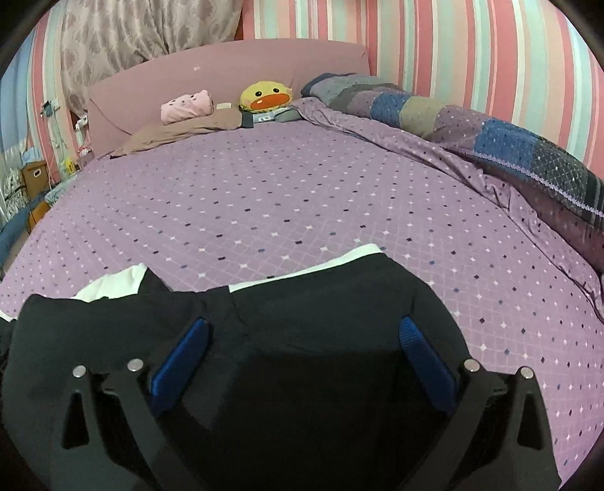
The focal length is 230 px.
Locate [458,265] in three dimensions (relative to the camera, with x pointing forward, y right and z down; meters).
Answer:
(0.263, 0.210, 0.023)

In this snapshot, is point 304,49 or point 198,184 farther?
point 304,49

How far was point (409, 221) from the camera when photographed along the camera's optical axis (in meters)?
0.34

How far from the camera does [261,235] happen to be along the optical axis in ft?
1.02

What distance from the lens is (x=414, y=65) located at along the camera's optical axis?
924 millimetres

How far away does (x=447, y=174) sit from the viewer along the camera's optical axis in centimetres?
49.2

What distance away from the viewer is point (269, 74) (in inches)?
43.69

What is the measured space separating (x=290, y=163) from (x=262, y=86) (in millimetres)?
900

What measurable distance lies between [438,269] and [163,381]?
11.69 inches

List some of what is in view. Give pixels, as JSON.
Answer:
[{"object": "rolled patchwork quilt", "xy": [491, 128]}]

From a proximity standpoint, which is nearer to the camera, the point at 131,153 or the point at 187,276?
the point at 187,276

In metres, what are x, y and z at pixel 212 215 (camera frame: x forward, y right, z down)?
(0.355, -0.146, -0.052)

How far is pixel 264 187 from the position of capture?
431 mm

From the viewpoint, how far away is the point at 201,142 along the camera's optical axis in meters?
0.79

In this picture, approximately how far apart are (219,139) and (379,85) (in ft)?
2.72

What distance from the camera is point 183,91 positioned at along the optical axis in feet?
3.27

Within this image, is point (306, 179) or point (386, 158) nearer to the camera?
point (306, 179)

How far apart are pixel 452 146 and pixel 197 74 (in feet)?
4.40
